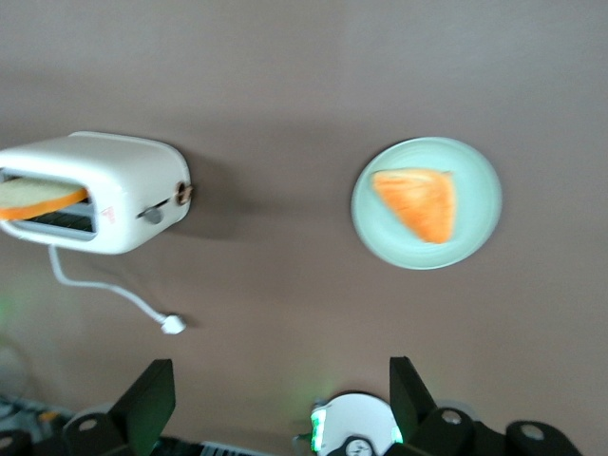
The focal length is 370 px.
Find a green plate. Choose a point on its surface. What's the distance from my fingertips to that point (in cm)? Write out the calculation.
Where the fingertips would meet: pixel (285, 354), depth ~ 15.5 cm
Green plate: pixel (475, 228), depth ~ 53.1 cm
Ahead = object depth - fingertip depth = 53.1 - 15.5 = 37.6 cm
Right of the fingertips ~ 25.3 cm
Down from the fingertips ~ -5.4 cm
Distance = sqrt(ahead**2 + right**2 + down**2) = sqrt(37.6**2 + 25.3**2 + (-5.4)**2) = 45.6 cm
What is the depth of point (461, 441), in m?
0.085
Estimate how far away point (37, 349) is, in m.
0.837
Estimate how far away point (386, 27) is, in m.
0.470
